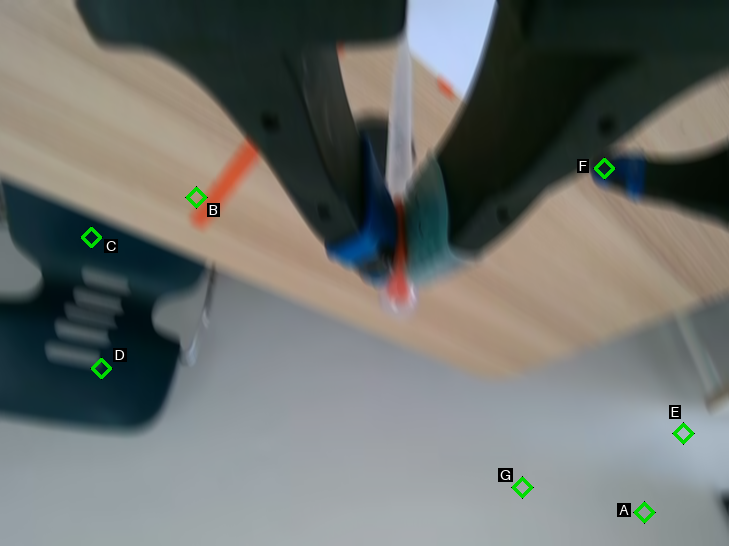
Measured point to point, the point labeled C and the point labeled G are 1.139 m apart.
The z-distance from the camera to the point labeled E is 1.142 m.
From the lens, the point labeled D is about 0.988 m away.
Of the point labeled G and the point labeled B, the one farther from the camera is the point labeled G.
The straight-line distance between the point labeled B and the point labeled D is 0.680 m.
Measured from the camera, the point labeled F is 0.273 m away.
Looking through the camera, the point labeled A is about 0.999 m away.
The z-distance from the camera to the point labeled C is 1.019 m.
